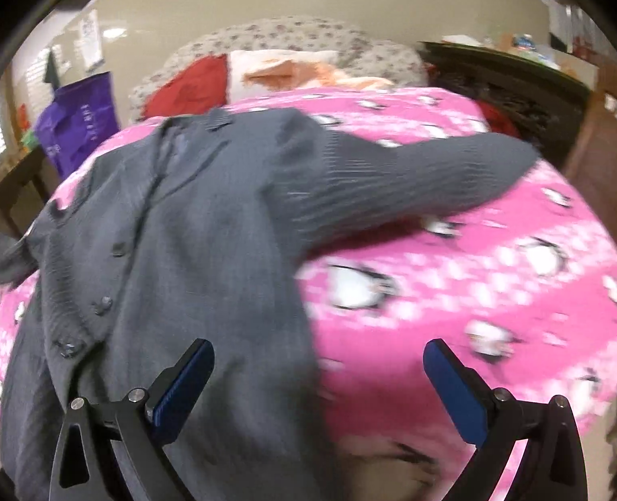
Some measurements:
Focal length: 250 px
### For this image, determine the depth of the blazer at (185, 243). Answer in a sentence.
The blazer at (185, 243) has a depth from the camera of 200 millimetres.

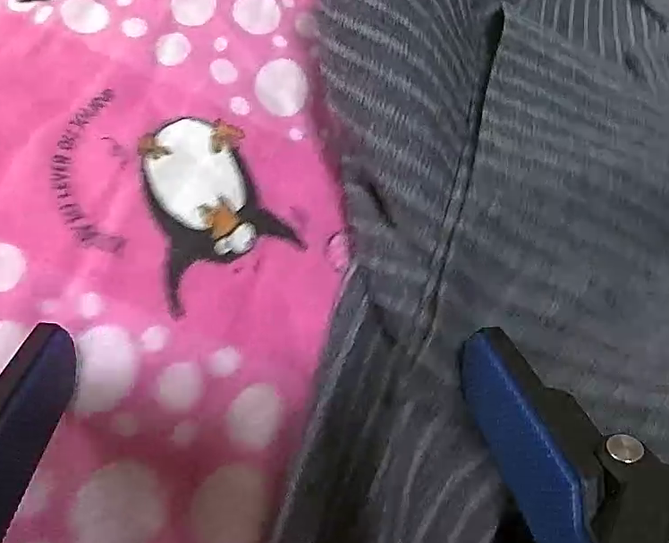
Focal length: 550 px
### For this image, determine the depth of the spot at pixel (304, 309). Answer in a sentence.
The spot at pixel (304, 309) has a depth from the camera of 141 millimetres.

